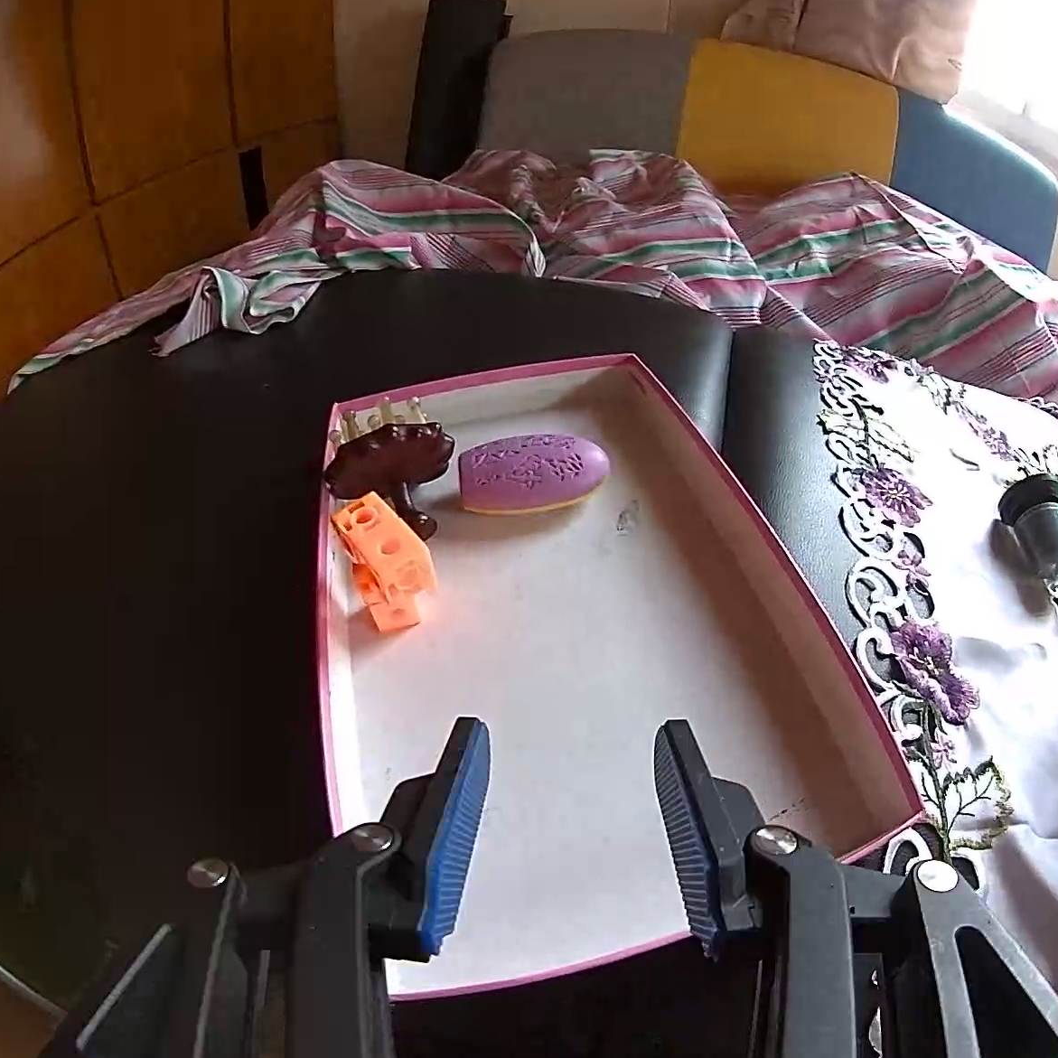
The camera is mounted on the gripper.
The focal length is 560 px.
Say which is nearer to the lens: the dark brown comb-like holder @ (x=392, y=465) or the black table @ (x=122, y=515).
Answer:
the dark brown comb-like holder
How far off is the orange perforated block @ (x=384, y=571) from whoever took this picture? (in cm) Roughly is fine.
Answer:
18 cm
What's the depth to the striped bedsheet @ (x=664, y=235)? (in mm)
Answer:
582 mm
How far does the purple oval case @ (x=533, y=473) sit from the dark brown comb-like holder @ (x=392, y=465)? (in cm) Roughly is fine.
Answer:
7 cm
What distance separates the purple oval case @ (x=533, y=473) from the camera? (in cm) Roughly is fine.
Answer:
26 cm
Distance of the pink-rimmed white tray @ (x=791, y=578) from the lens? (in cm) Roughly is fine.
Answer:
22 cm
